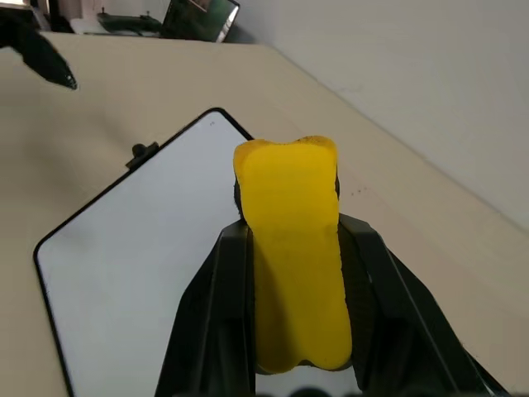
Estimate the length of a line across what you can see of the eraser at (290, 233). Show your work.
True span ≈ 5.9 cm
Edge pixels: (284, 143), (301, 363)
Span in the image = √((301 - 284)² + (363 - 143)²) = 221 px
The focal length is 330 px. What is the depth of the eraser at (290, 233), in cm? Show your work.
Distance from the camera = focal length · true span / span in the image = 330 · 5.9 / 221 = 8.8 cm
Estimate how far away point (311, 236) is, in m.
0.087
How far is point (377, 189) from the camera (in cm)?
49.0
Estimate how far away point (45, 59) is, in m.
0.233
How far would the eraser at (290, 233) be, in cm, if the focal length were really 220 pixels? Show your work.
Distance from the camera = focal length · true span / span in the image = 220 · 5.9 / 221 = 5.9 cm
